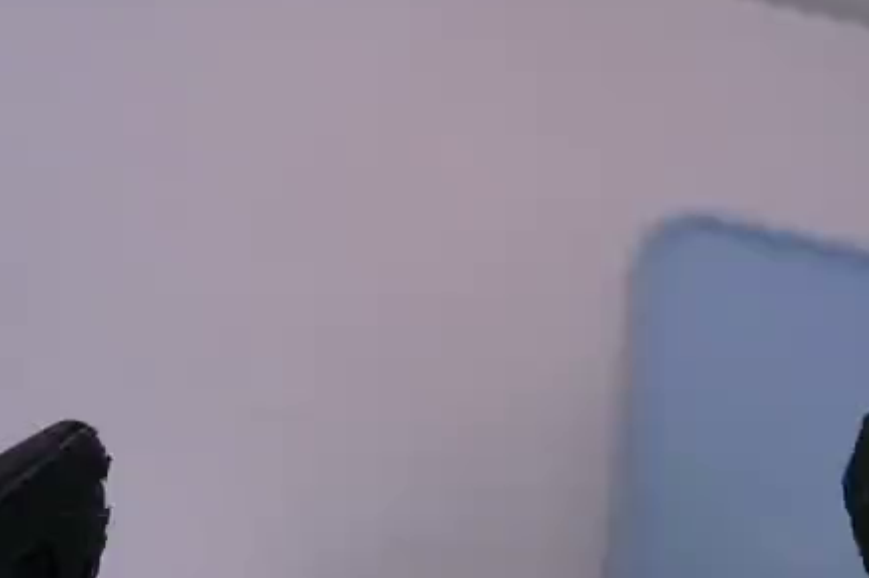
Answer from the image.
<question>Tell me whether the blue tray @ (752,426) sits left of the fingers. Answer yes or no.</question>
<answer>no</answer>
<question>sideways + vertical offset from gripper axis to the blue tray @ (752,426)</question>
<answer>right by 124 mm / down by 183 mm</answer>
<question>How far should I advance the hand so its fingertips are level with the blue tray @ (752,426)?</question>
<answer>around 198 mm</answer>
